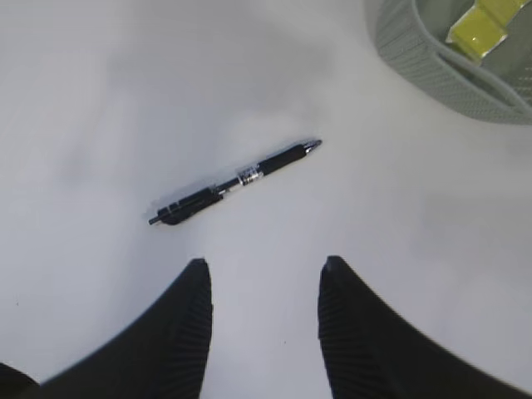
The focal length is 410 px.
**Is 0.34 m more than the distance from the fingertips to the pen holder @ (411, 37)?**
yep

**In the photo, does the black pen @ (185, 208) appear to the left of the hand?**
yep

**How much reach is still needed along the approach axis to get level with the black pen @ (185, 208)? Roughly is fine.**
Something like 17 cm.

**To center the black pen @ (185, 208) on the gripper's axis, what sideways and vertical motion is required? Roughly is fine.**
You'd move 6 cm to the left and 7 cm down.

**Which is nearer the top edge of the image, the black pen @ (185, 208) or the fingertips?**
The black pen @ (185, 208) is closer to the top edge than the fingertips.

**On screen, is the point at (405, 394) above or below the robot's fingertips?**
In the shot, the point at (405, 394) is below the robot's fingertips.

